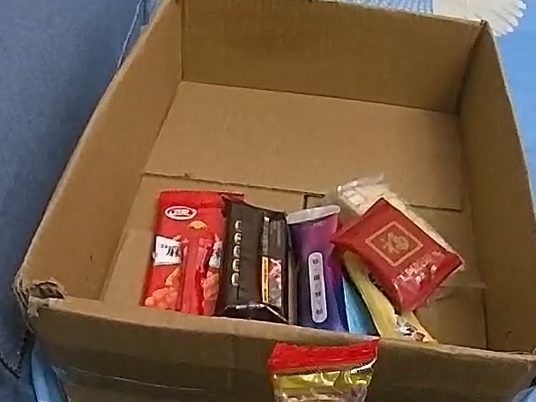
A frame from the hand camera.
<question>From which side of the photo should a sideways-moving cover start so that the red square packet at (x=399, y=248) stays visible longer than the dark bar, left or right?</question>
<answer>left</answer>
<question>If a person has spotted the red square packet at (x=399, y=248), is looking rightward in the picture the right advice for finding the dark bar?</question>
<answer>no</answer>
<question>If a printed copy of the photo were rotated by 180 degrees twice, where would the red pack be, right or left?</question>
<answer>left</answer>
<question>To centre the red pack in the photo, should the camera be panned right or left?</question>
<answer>left</answer>
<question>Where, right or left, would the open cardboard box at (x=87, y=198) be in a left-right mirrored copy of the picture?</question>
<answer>right</answer>
